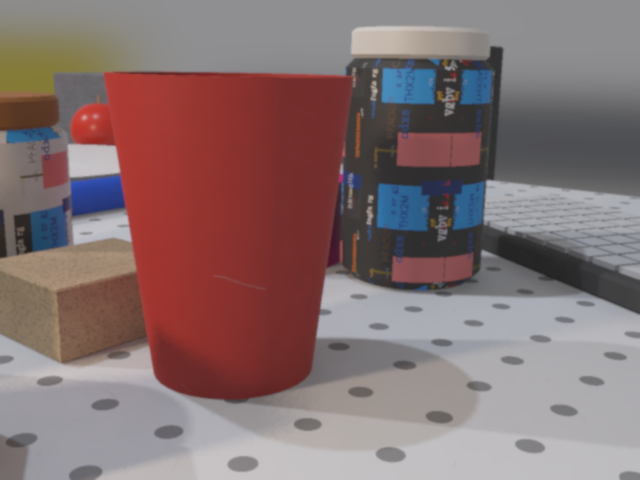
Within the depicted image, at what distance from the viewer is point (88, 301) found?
0.292 metres

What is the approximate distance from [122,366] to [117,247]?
76mm

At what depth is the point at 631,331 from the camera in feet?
1.099

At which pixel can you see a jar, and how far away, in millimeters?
(416, 156), 368 millimeters

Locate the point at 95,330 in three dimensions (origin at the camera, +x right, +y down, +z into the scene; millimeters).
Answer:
(-89, 36, 296)

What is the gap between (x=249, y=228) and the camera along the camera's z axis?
0.240 metres

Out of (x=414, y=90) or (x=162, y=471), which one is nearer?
(x=162, y=471)

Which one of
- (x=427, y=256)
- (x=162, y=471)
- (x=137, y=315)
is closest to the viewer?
(x=162, y=471)

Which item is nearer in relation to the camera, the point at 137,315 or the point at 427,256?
the point at 137,315

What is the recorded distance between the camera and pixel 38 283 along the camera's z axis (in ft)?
0.949

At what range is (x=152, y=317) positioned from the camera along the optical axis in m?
0.263

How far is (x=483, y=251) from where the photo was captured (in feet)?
1.557

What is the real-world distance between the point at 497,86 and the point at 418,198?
5.114ft

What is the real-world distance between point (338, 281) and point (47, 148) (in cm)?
16.1

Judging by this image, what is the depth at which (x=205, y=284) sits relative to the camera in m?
0.245

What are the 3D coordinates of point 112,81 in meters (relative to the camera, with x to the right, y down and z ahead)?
(-0.067, -0.051, 0.241)

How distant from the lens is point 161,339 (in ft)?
0.858

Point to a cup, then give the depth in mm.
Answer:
(230, 220), 237 mm

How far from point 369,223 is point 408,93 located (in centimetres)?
6.9
